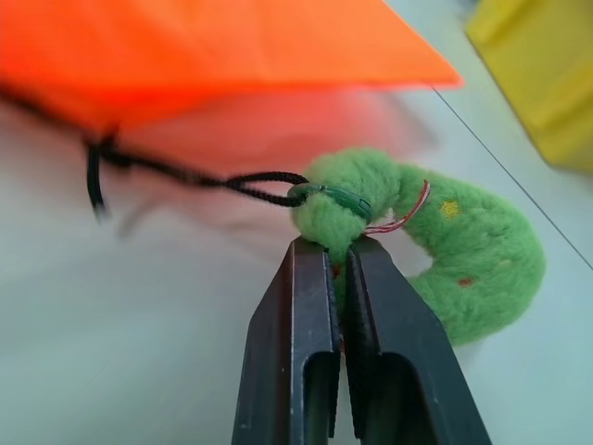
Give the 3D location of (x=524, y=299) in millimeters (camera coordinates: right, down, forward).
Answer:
(63, 21, 97)

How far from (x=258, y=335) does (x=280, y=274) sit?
0.014 m

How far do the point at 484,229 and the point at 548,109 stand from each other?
0.182 metres

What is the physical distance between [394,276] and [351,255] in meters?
0.010

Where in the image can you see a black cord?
[185,175]

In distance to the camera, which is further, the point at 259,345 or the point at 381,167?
the point at 381,167

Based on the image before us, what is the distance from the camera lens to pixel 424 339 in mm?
61

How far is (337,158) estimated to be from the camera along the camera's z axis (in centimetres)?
9.4

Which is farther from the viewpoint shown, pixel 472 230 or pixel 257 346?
pixel 472 230

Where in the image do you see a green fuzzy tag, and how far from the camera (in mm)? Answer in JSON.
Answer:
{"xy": [445, 245], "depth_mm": 105}

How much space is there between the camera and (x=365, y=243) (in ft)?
0.277

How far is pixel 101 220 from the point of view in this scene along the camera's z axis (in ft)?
0.314

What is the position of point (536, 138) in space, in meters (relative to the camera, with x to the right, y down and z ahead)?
(0.162, -0.055, 0.240)

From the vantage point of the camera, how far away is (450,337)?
9.7cm

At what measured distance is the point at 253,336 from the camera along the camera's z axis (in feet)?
0.208

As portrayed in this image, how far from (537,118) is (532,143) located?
0.053 feet

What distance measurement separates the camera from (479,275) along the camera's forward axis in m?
0.099

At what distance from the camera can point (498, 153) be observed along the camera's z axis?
213mm
